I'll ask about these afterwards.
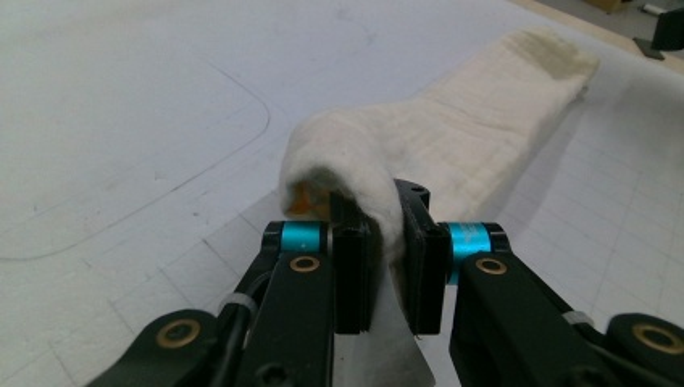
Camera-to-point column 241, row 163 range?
180 mm
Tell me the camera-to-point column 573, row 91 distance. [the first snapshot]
246 mm
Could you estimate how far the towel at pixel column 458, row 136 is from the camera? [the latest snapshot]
184 mm
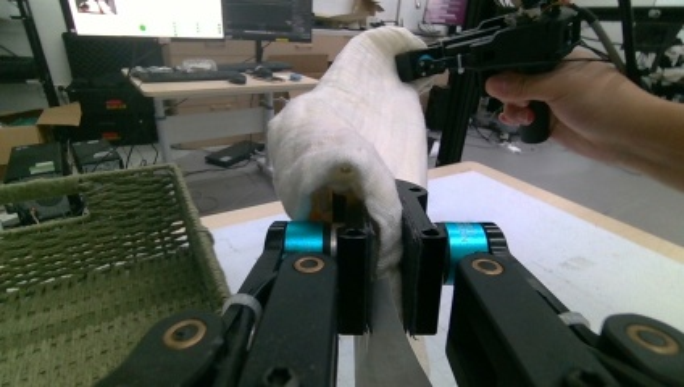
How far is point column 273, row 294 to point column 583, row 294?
475 mm
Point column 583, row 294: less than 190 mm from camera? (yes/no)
no
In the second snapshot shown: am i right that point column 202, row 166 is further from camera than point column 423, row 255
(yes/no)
yes
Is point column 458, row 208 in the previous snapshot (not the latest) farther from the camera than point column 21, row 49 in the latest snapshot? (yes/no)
no
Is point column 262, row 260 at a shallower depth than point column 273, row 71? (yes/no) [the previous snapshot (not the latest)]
yes
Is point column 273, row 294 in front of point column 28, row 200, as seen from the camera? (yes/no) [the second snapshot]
yes
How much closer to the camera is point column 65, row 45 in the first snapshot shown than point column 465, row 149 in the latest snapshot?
2840 mm
